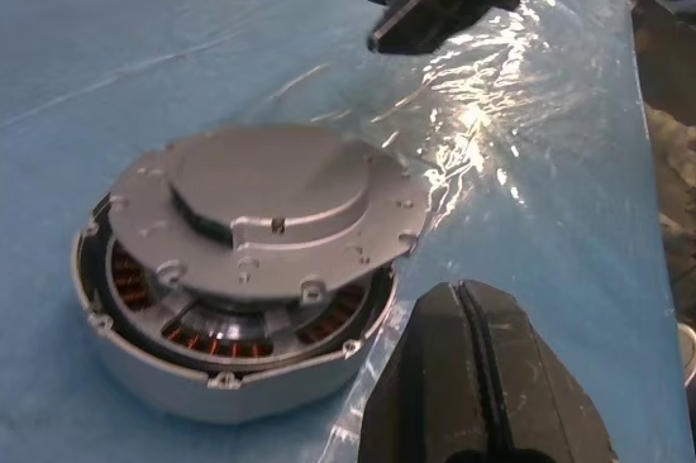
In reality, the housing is 8 centimeters wide.
